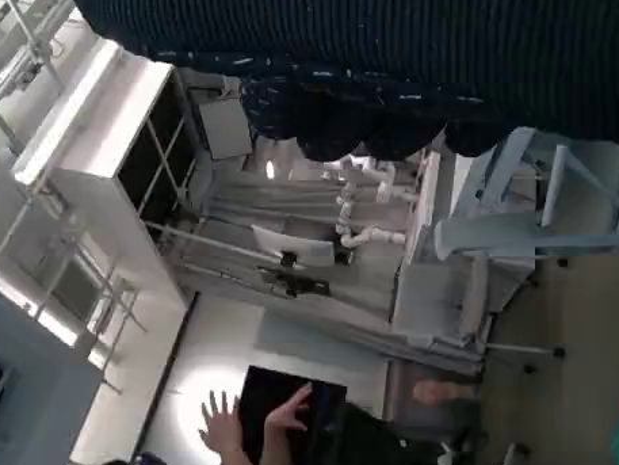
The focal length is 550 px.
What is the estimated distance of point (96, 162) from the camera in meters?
3.086

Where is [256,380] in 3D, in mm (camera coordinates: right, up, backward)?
(-402, -1130, -4248)

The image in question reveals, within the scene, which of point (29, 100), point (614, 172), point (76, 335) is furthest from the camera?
point (76, 335)

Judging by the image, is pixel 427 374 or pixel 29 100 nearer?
pixel 29 100

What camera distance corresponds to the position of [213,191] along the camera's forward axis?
520.7 centimetres

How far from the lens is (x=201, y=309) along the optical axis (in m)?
4.731

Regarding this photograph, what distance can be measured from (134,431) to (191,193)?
2097 millimetres

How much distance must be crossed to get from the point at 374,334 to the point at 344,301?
1.204ft

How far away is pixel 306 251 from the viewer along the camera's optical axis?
3.653 m

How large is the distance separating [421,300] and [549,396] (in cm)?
89.4

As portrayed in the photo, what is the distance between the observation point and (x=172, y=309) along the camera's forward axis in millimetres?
4678

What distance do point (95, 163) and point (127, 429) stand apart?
2276 mm

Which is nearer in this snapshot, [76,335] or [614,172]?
[614,172]

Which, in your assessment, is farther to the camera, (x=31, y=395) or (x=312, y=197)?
(x=312, y=197)

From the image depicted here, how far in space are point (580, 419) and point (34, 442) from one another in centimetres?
286.3

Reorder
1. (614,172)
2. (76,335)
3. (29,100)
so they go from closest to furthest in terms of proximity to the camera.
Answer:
(614,172) < (29,100) < (76,335)

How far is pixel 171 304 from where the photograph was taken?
4.688 meters

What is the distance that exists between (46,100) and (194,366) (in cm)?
246.1

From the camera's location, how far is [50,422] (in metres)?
3.278

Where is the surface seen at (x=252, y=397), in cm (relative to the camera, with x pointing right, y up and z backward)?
(-42.7, -124.7, -419.1)

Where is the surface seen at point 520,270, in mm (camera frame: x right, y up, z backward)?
(1242, -221, -3166)

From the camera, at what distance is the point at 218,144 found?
16.311 ft

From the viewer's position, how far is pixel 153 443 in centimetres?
431.3
